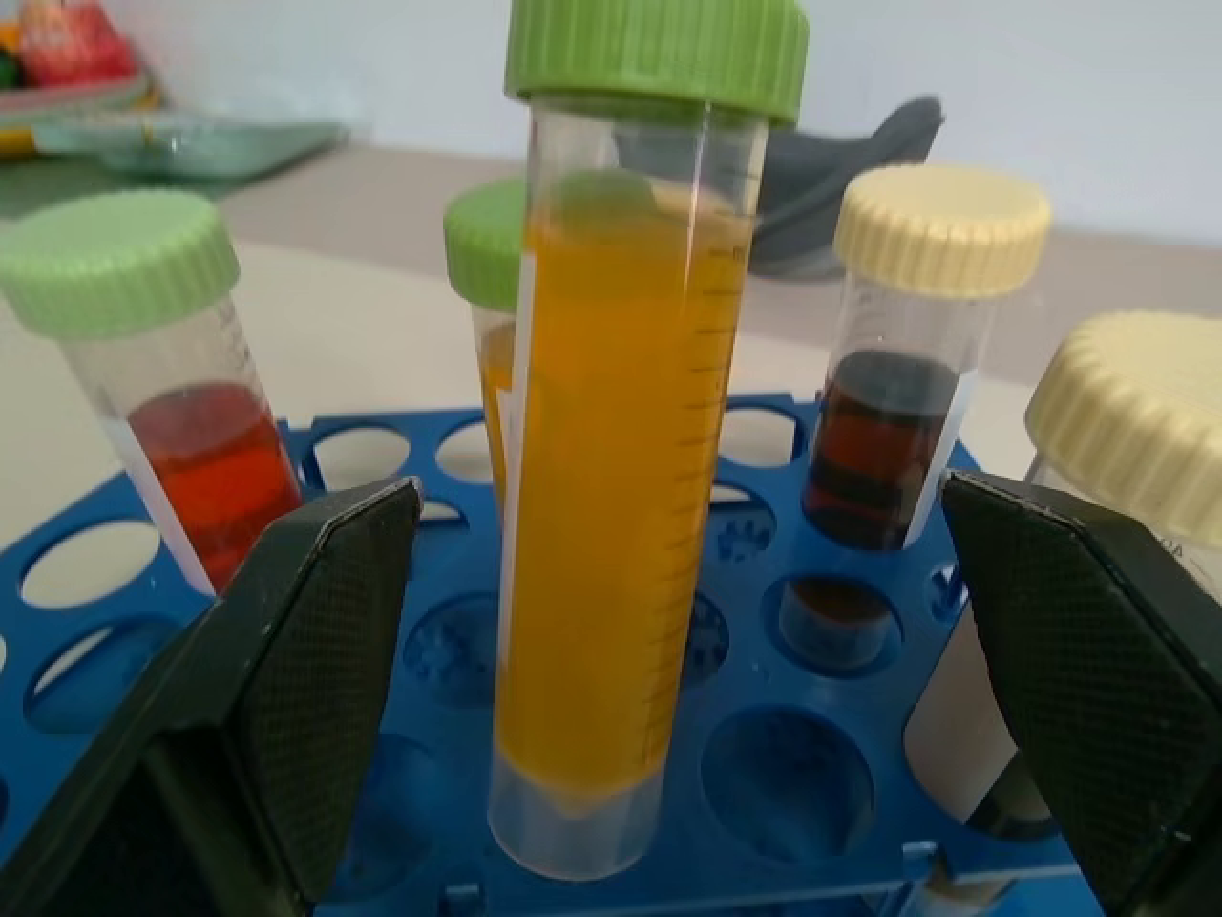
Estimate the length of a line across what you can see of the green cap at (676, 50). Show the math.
Actual size ≈ 3.1 cm
Edge pixels: (511, 35), (804, 63)
Apparent size = √((804 − 511)² + (63 − 35)²) = 294 px
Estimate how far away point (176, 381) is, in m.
0.131
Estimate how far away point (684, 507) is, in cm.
9.4
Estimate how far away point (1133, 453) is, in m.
0.087
